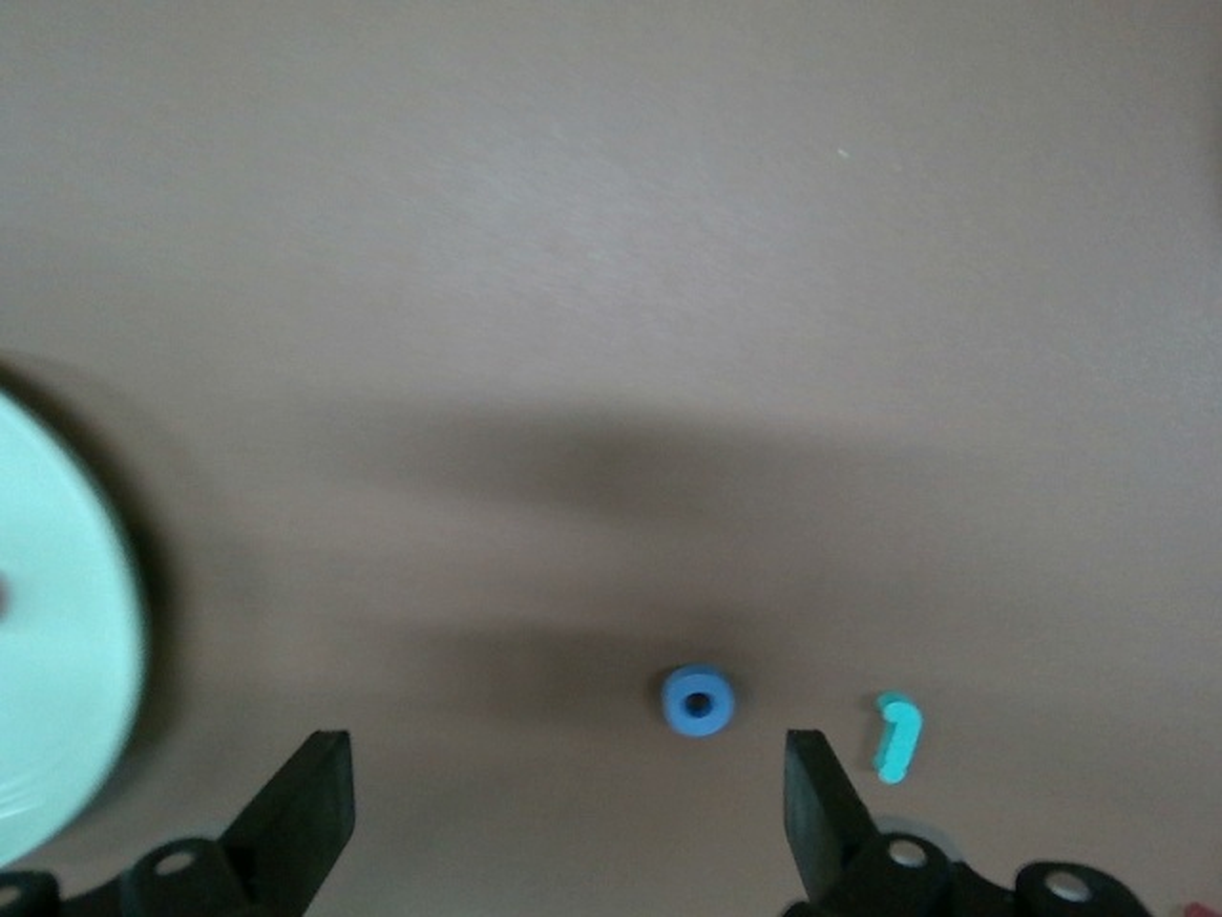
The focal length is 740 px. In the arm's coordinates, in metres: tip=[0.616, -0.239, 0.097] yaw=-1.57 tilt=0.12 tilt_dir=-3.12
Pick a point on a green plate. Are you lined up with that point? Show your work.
Green plate: pixel (60, 650)
Where the gripper would land: (587, 579)
Offset right in the picture ≈ -0.186 m
Offset up in the picture ≈ -0.019 m
Picture right, in the arm's axes = (cos(yaw), sin(yaw)) = (cos(-1.57), sin(-1.57)) = (0.001, -1.000)
Picture up, in the arm's axes = (-sin(yaw), cos(yaw)) = (1.000, 0.001)
Move = offset right × picture right + offset up × picture up = -0.186 × (0.001, -1.000) + (-0.019) × (1.000, 0.001) = (-0.019, 0.186) m
New position = tip + move = (0.616, -0.239) + (-0.019, 0.186) = (0.597, -0.053) m
Length of the move = √((-0.019)² + 0.186²) = 0.187 m
Lined up (within 0.02 m)? 0.187 ≥ 0.02, so no
